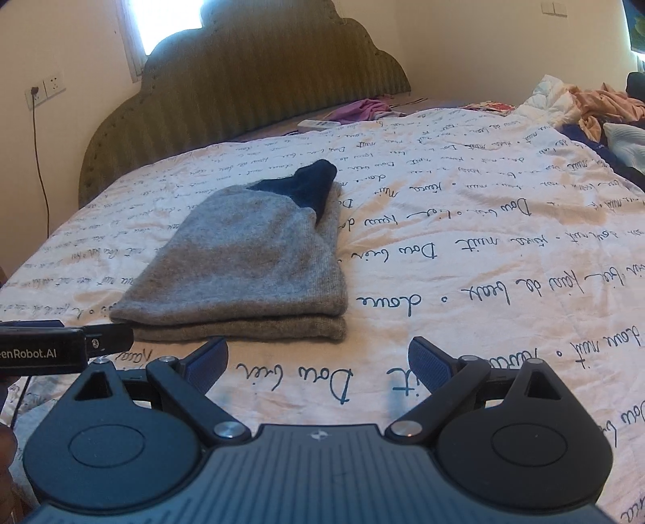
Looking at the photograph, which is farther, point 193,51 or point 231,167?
point 193,51

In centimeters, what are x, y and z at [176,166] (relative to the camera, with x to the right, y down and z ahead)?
(-39.5, -29.1, 73.8)

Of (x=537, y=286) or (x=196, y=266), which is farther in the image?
(x=196, y=266)

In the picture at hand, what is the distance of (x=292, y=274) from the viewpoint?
0.745 ft

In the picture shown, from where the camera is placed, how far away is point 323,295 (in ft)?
0.659

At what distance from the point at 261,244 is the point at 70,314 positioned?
0.269 m

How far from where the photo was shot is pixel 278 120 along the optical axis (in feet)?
4.316

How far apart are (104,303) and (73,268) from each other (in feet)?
0.629

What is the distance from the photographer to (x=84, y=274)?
35.5 centimetres

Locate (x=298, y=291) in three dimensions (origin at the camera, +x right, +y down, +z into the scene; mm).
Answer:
(-14, 14, 209)

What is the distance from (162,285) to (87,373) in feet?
0.638

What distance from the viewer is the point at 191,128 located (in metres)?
1.054

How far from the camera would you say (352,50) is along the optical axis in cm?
143.1

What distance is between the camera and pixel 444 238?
274mm

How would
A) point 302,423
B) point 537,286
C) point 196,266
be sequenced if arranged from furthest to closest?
1. point 196,266
2. point 537,286
3. point 302,423

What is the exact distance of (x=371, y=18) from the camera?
1.452 meters

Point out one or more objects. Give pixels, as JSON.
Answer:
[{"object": "cable", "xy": [36, 127]}]

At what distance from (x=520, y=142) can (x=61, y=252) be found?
3.094 ft
